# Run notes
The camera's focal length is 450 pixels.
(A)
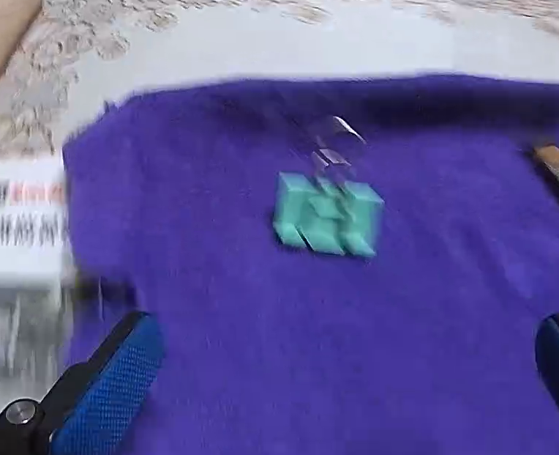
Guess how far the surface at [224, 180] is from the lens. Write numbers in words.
Twenty-one centimetres

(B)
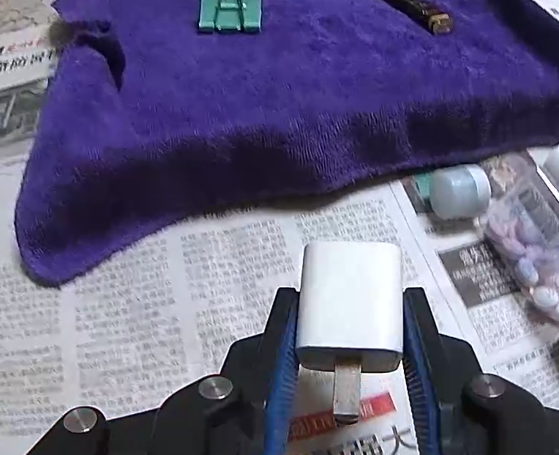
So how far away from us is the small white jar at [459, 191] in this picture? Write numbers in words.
Eighteen centimetres

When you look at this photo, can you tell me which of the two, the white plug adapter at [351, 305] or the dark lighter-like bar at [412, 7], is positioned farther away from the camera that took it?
The dark lighter-like bar

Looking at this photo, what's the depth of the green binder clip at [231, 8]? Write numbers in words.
Twenty-seven centimetres

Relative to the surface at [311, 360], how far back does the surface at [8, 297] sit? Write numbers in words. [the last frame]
Six centimetres

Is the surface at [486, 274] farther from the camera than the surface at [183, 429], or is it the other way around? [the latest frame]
The surface at [486, 274]

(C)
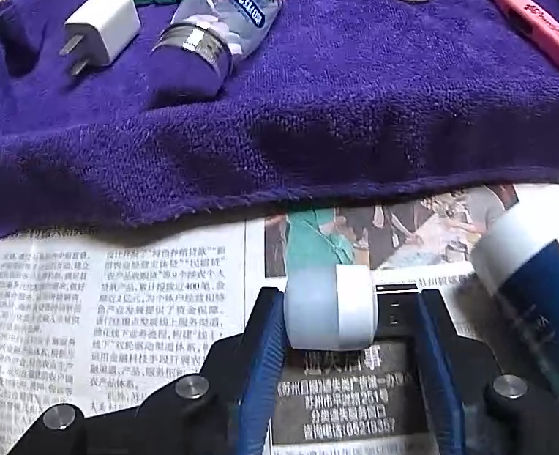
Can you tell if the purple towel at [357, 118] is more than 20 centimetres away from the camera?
Nope

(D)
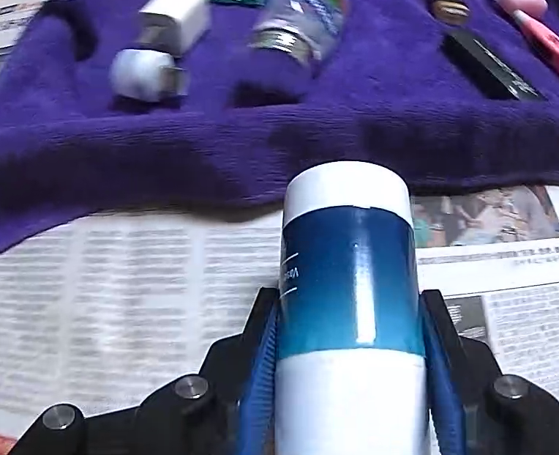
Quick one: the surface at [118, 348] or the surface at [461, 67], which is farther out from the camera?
The surface at [461, 67]

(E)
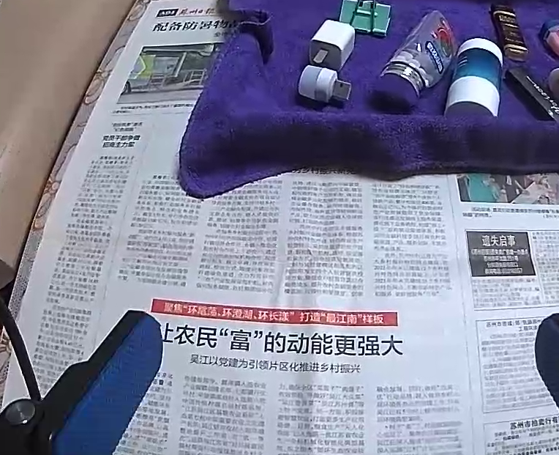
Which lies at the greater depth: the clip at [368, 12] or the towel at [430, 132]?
The clip

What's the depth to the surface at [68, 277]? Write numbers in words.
Twenty-six centimetres

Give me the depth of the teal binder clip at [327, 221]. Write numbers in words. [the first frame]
Twenty centimetres

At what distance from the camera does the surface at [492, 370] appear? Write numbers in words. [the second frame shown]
Sixteen centimetres

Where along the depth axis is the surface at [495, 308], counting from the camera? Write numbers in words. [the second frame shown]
Seventeen centimetres

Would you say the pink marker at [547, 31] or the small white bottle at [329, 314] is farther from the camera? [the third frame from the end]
The pink marker

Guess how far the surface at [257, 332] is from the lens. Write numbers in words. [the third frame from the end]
Ten centimetres

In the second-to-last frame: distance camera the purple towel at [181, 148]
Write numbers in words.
Fifteen centimetres

